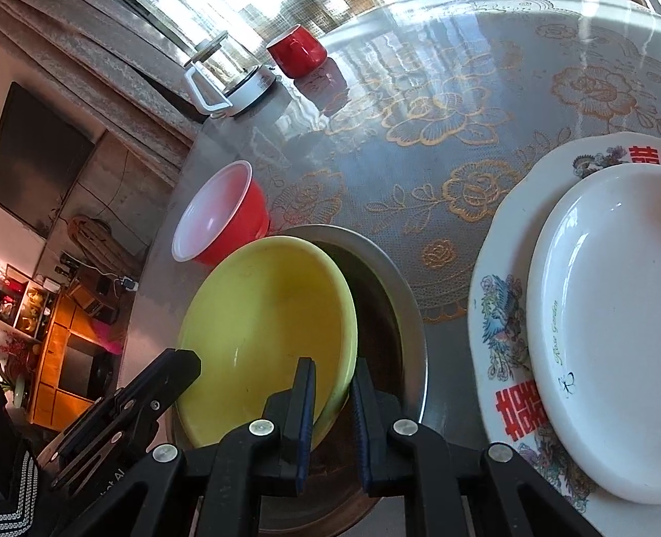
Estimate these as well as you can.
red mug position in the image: x=296, y=51
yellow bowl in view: Yes
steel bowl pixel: x=408, y=303
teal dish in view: No
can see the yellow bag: No
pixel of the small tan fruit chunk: Not in frame
